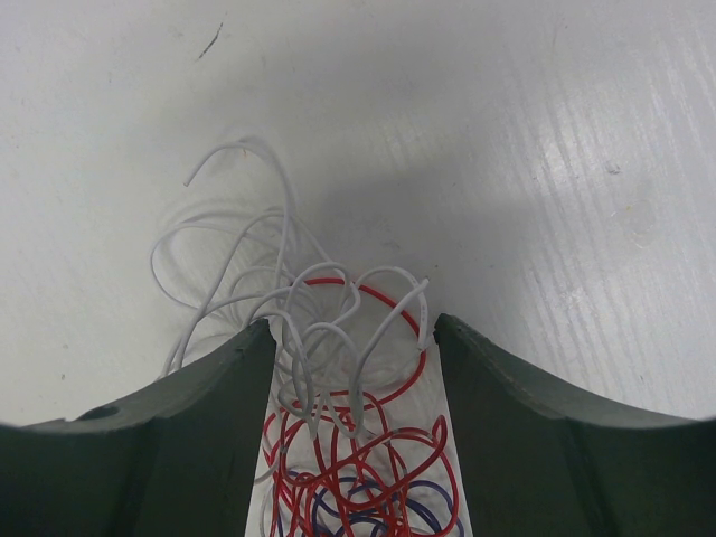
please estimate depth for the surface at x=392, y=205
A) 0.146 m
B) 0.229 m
A) 0.146 m

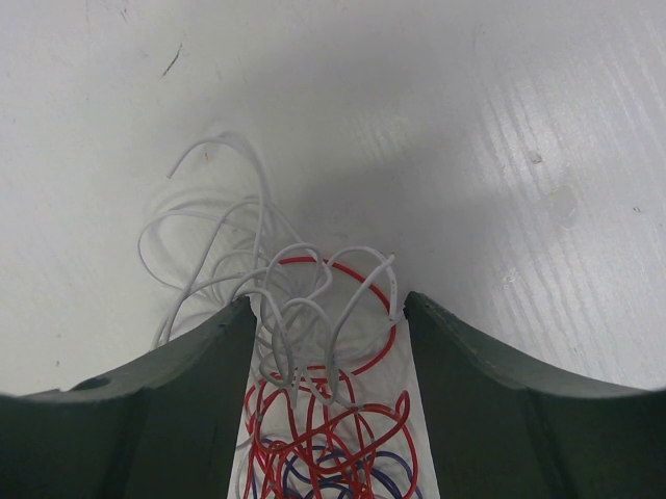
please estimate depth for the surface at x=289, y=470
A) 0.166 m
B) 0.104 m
A) 0.166 m

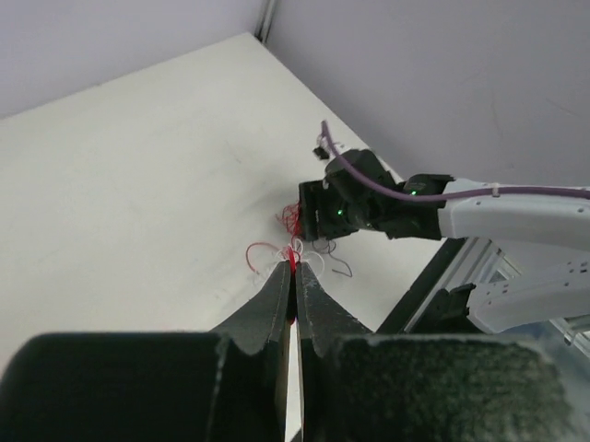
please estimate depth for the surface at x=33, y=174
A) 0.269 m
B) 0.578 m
B) 0.578 m

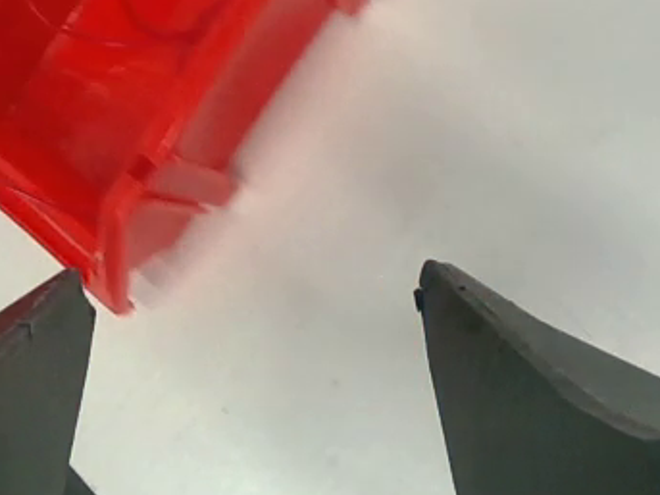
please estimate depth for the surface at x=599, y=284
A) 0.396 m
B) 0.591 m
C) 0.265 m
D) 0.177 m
C) 0.265 m

